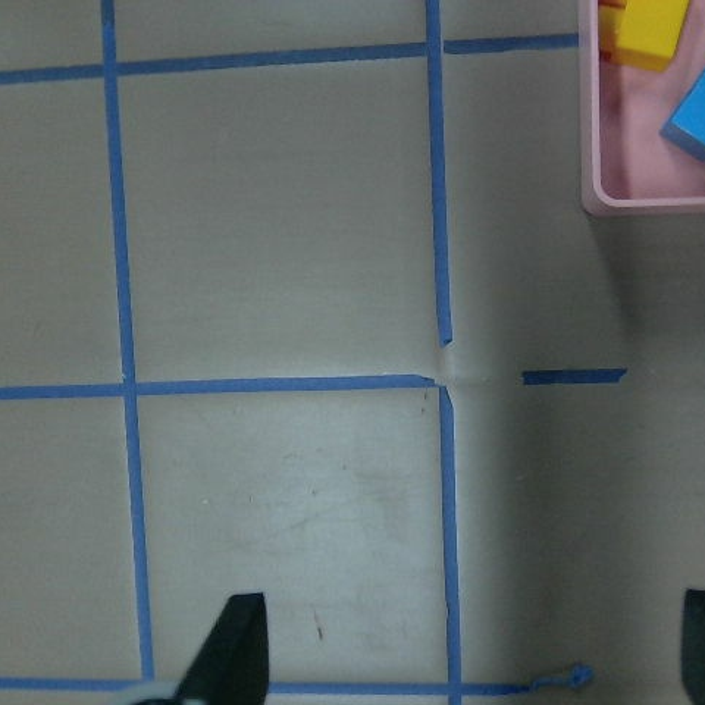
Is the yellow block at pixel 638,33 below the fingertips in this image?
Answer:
No
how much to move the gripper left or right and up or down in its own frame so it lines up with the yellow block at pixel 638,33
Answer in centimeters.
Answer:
Right by 12.2 cm, up by 23.2 cm
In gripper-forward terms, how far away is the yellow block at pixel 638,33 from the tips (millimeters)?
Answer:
306 mm
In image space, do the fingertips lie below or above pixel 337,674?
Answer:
Above
